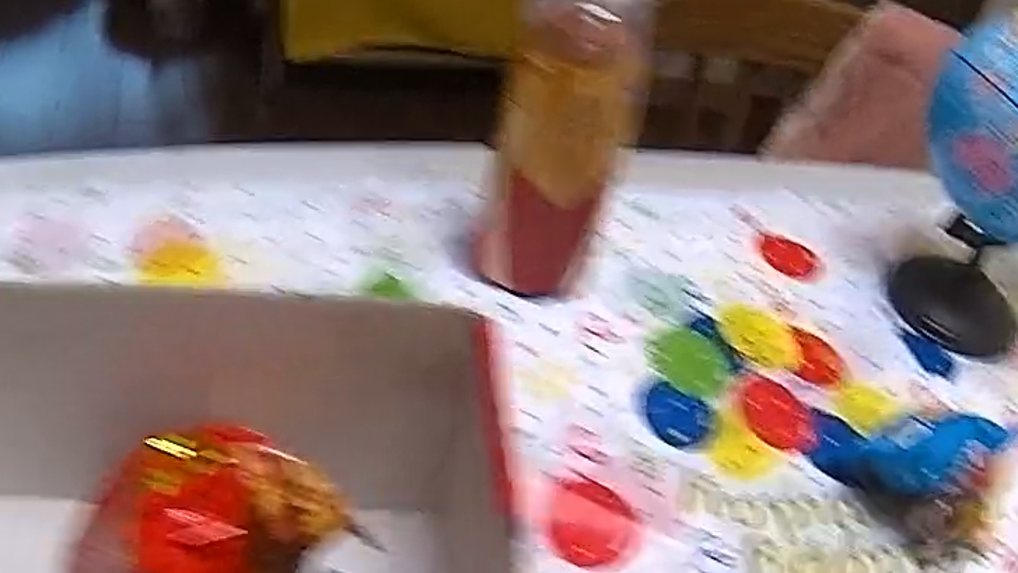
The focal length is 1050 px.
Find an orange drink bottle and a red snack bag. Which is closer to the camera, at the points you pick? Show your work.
Orange drink bottle: pixel (565, 112), depth: about 49.4 cm
Red snack bag: pixel (214, 533), depth: about 32.7 cm
Compare the depths: 32.7 < 49.4
Closer to the camera: red snack bag
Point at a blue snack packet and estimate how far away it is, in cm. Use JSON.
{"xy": [922, 456], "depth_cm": 45.7}
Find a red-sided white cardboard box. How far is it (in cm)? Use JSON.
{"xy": [130, 350], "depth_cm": 37.0}
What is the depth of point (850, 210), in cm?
69.9
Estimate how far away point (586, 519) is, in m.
0.452
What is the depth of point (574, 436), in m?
0.490
